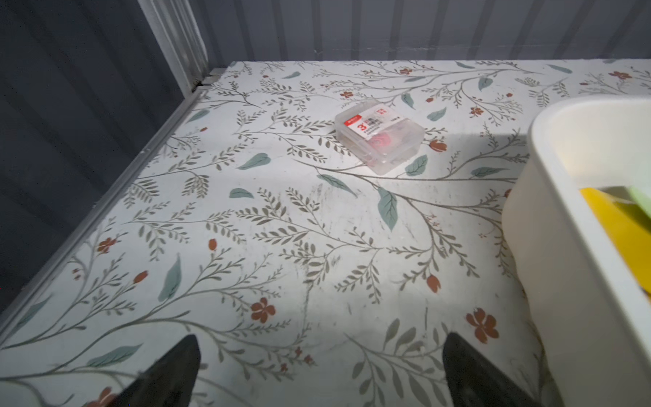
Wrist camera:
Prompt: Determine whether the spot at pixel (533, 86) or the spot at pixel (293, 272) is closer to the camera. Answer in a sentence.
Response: Of the spot at pixel (293, 272) and the spot at pixel (533, 86), the one nearer the lens is the spot at pixel (293, 272).

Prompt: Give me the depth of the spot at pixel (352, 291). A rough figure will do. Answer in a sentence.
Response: The spot at pixel (352, 291) appears at a camera distance of 15 cm.

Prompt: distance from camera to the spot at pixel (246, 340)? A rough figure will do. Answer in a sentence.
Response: The spot at pixel (246, 340) lies at roughly 14 cm from the camera.

